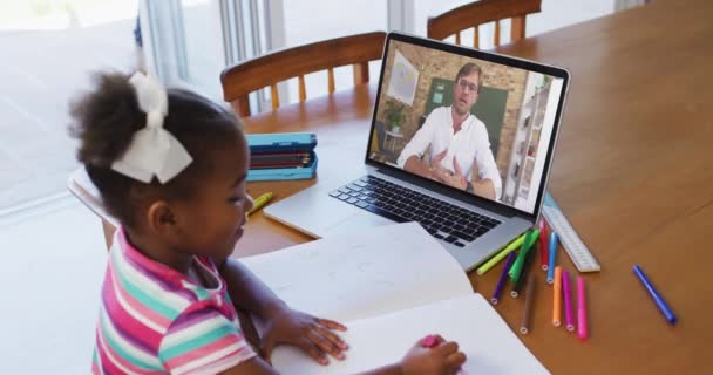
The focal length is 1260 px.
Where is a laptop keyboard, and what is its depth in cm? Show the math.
Pixel: (415, 209)
Opposite edges: (330, 192), (489, 230)
Size in the image = sqrt((489 - 330)^2 + (230 - 192)^2) = 163 px
Physical size ≈ 25.1 cm
Depth = focal length * physical size / size in the image = 1260 * 25.1 / 163 = 194.0 cm
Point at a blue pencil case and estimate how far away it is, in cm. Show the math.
Pixel: (284, 172)
Opposite edges: (248, 177), (316, 168)
Size in the image = sqrt((316 - 248)^2 + (177 - 168)^2) = 69 px
Physical size ≈ 11.1 cm
Depth = focal length * physical size / size in the image = 1260 * 11.1 / 69 = 202.7 cm
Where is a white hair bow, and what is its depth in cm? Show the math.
Pixel: (153, 137)
Opposite edges: (149, 75), (150, 181)
Size in the image = sqrt((150 - 149)^2 + (181 - 75)^2) = 106 px
Physical size ≈ 12.0 cm
Depth = focal length * physical size / size in the image = 1260 * 12.0 / 106 = 142.6 cm
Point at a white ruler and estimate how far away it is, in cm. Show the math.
Pixel: (569, 237)
Opposite edges: (544, 196), (591, 271)
Size in the image = sqrt((591 - 544)^2 + (271 - 196)^2) = 89 px
Physical size ≈ 13.0 cm
Depth = focal length * physical size / size in the image = 1260 * 13.0 / 89 = 184.0 cm
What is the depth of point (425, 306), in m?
1.70
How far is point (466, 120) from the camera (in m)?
1.90
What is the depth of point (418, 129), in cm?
195.8
